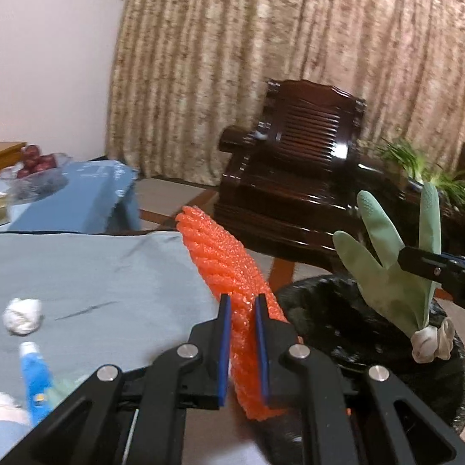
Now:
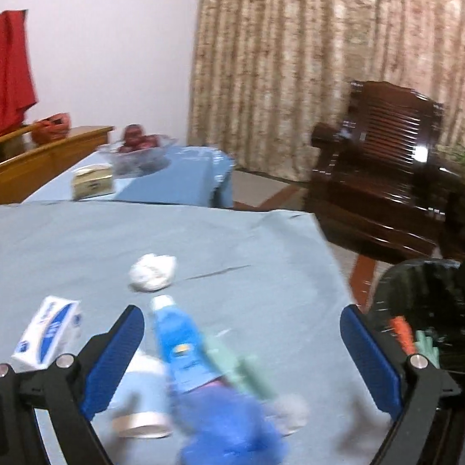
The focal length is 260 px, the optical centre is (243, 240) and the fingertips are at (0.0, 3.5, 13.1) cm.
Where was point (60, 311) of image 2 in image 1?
out of view
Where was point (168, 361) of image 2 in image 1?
[30, 410]
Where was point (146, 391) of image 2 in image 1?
[10, 439]
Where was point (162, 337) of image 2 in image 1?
[27, 385]
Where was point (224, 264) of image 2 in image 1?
[93, 300]
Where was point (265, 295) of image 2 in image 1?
[125, 335]
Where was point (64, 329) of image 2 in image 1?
out of view
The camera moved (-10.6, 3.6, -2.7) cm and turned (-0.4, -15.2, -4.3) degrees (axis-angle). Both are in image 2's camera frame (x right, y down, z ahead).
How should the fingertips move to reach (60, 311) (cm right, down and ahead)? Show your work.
Match in image 1: out of view, so can't triangulate
Estimated depth ≈ 24.8 cm
Right of the camera ≈ -22.0 cm
Down from the camera ≈ 8.6 cm
From the fingertips = (right, down, depth) - fingertips = (-22.0, 8.6, 24.8) - (0.0, 3.5, 13.1) = (-22.0, 5.1, 11.7) cm
Is that point where the fingertips would close? no
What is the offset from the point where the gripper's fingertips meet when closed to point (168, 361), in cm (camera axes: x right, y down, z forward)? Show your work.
Match in image 1: (30, 410)
Lens distortion: too large to triangulate
Estimated depth ≈ 23.3 cm
Right of the camera ≈ -7.5 cm
Down from the camera ≈ 12.2 cm
From the fingertips = (right, down, depth) - fingertips = (-7.5, 12.2, 23.3) - (0.0, 3.5, 13.1) = (-7.5, 8.7, 10.2) cm
Is that point where the fingertips would close? no
